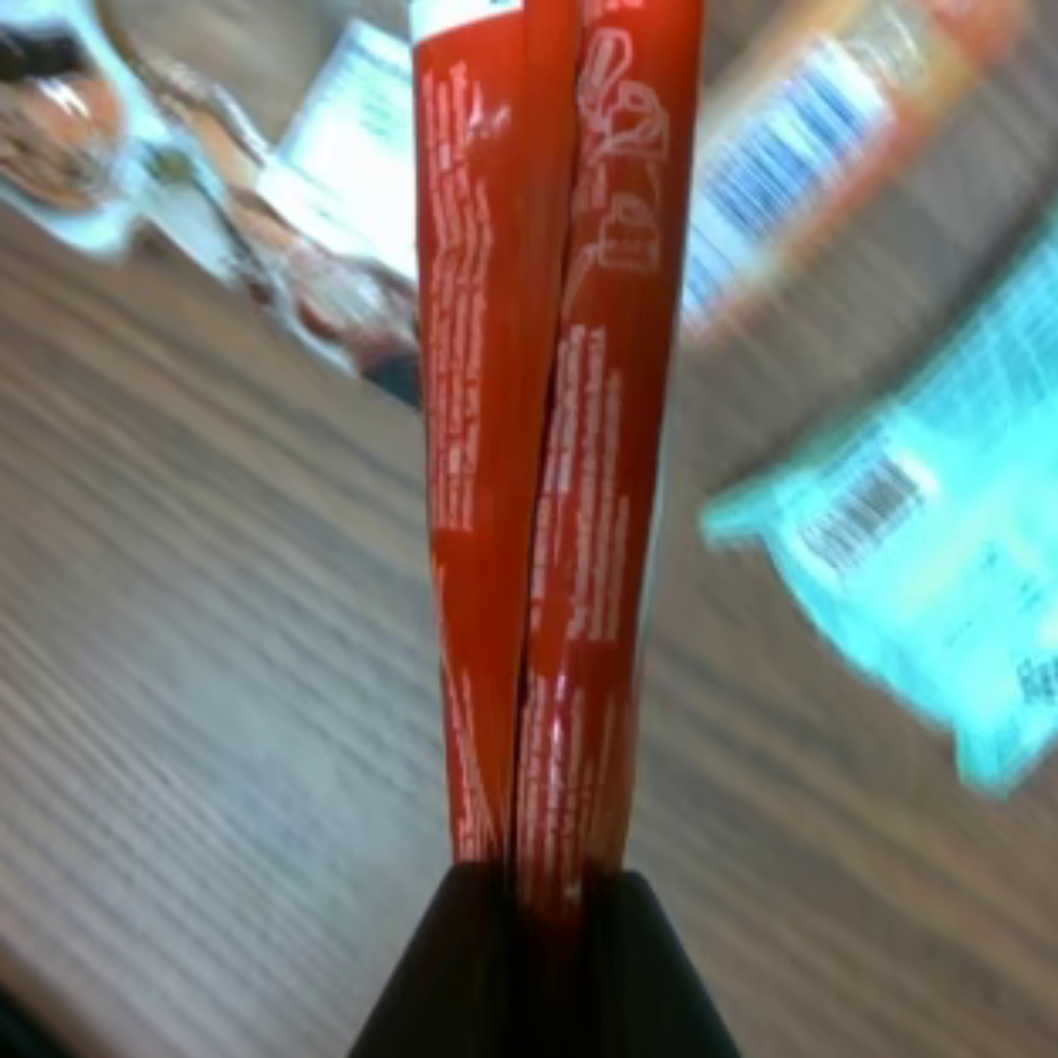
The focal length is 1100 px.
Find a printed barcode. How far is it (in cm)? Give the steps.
Position in the image: (887, 491)
Opposite edges: (819, 557), (910, 467)
Apparent size = √((910 - 819)² + (557 - 467)²) = 128 px
Physical size ≈ 2.5 cm
Depth = focal length × physical size / apparent size = 1100 × 2.5 / 128 = 21.5 cm
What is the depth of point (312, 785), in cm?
26.7
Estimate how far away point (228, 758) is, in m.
0.270
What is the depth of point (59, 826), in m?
0.282
